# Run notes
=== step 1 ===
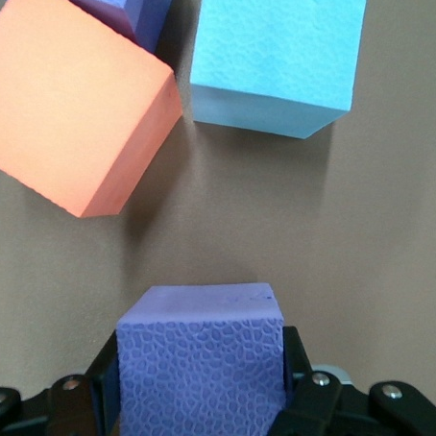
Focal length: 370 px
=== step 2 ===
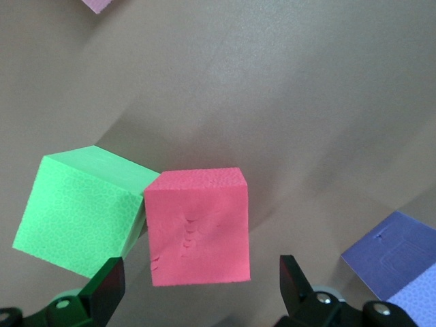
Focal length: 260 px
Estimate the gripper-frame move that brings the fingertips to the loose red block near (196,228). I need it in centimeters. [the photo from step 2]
left 0.2; up 2.3; back 0.6

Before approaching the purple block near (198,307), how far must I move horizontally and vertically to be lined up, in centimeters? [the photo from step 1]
left 0.1; up 2.4

